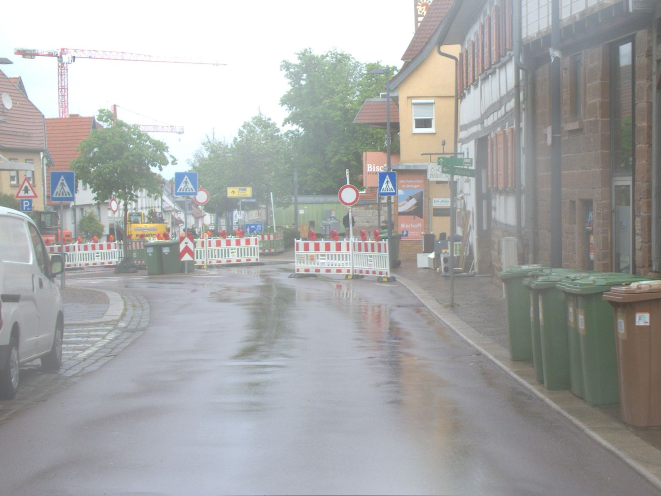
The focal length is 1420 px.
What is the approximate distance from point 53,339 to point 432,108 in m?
37.2

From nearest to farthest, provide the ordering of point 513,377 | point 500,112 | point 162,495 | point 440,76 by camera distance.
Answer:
point 162,495
point 513,377
point 500,112
point 440,76

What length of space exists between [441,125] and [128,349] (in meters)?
33.3

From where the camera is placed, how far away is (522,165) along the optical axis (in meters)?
28.3

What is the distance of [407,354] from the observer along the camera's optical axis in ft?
143

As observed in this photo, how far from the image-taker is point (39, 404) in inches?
524

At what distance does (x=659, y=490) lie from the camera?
27.4ft

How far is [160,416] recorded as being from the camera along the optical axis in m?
11.9

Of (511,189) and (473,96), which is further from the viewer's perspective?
(473,96)

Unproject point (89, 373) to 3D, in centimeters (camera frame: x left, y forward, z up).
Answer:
(272, 1601, -141)

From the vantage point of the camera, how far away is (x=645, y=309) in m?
10.3

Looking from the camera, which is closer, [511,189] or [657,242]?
[657,242]

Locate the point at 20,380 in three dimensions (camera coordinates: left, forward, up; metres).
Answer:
(2.89, 13.20, -1.22)

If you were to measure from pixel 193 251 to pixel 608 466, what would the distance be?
118 feet

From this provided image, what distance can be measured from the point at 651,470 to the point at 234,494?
8.54 ft

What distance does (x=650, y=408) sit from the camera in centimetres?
1031

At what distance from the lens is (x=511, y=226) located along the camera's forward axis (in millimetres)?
31632

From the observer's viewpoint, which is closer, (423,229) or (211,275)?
(211,275)

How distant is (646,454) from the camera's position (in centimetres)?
945

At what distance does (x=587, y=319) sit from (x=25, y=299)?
5272 millimetres

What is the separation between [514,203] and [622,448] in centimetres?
2099

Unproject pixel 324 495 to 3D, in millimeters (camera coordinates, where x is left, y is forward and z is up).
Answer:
(35, 8415, -1462)

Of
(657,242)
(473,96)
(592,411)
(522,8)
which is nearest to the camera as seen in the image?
(592,411)
